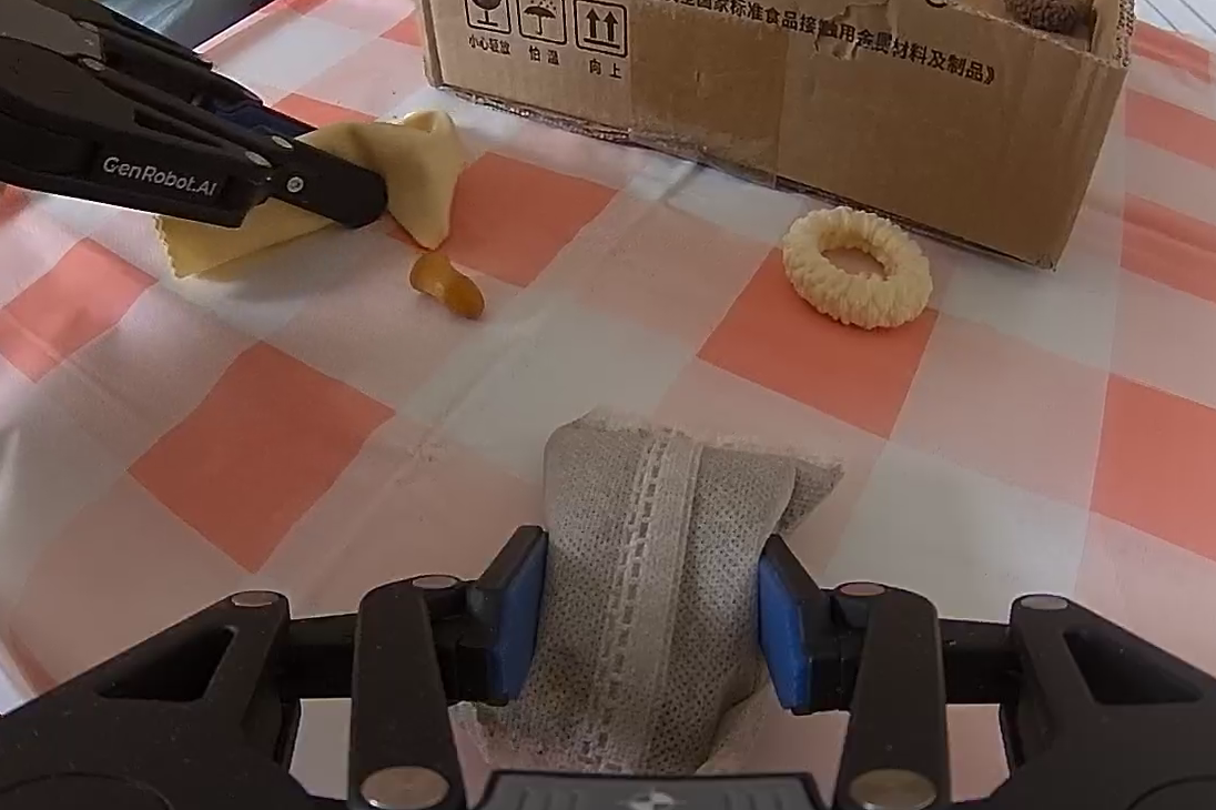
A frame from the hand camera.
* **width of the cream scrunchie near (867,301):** 5 cm.
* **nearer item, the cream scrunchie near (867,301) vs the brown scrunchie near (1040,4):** The cream scrunchie.
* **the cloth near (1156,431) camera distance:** 20 cm.
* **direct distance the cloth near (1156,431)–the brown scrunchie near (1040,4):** 25 cm.
